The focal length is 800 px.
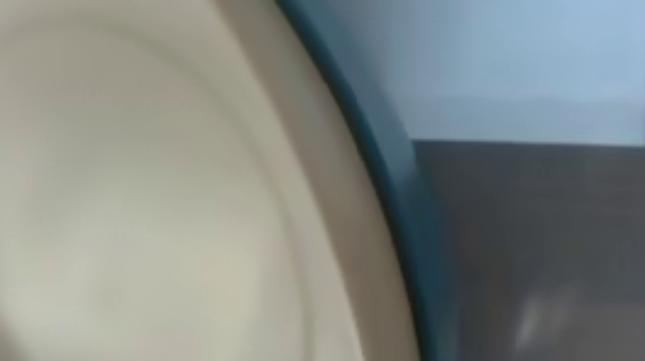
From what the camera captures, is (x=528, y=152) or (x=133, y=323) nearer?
(x=528, y=152)

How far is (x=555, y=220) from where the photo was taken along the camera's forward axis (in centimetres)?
15.5

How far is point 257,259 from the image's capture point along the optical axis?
0.178 m

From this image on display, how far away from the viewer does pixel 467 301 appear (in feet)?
0.549

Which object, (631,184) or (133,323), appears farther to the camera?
(133,323)

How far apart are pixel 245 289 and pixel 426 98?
0.197ft

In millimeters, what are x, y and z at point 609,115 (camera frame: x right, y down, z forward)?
(54, -12, 146)

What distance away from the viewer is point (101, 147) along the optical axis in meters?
0.192

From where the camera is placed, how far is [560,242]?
15.5cm

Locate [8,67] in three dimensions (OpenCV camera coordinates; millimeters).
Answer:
(-76, -27, 195)

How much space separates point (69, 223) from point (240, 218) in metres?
0.051

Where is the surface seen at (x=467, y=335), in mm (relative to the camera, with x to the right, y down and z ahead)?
(31, 34, 169)

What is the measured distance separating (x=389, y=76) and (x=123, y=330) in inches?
3.74

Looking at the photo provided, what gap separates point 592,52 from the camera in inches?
5.71

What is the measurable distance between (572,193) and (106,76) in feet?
0.351

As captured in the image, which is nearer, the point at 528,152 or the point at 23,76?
the point at 528,152

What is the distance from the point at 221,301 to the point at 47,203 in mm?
53

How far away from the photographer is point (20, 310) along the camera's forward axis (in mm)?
214

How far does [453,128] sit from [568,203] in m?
0.027

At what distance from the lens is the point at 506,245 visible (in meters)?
0.161

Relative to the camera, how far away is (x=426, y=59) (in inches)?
6.30
